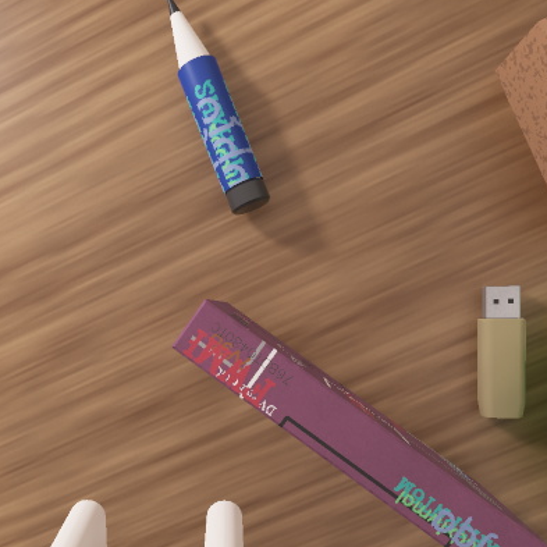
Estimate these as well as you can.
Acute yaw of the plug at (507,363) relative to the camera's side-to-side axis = 89°
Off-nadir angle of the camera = 4°
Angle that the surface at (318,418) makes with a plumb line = 90°
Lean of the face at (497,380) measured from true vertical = 88°
